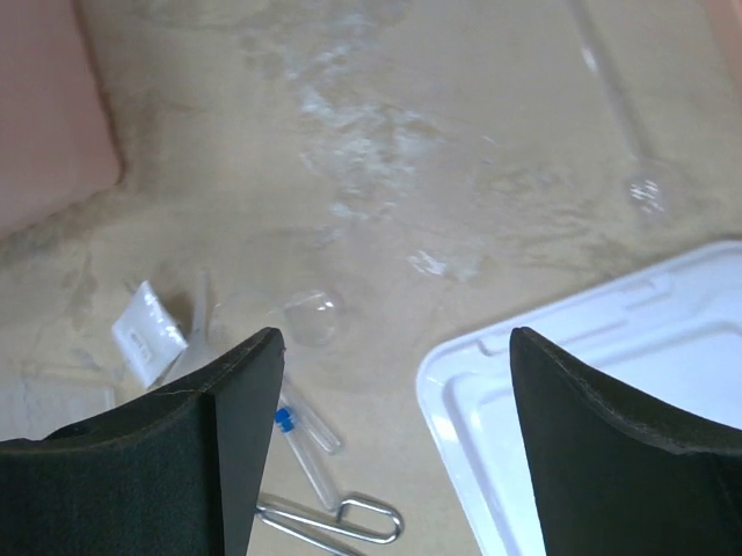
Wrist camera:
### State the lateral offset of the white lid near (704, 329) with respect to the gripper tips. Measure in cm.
15.6 cm right

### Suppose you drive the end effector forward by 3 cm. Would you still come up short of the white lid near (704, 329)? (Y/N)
Y

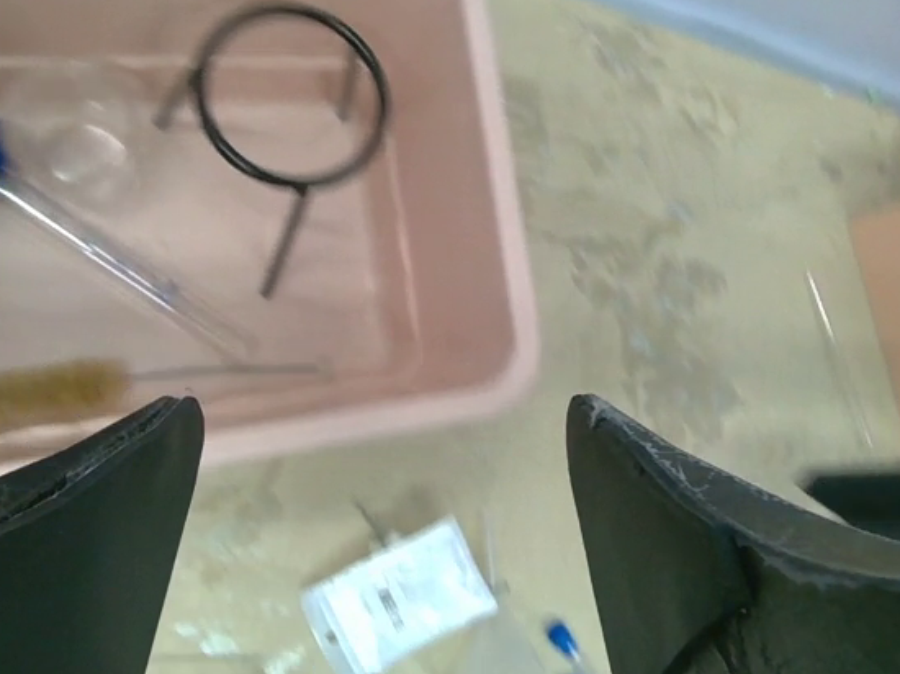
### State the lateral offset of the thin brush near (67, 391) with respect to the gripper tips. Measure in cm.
17.2 cm left

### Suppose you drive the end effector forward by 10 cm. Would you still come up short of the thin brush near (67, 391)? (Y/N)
Y

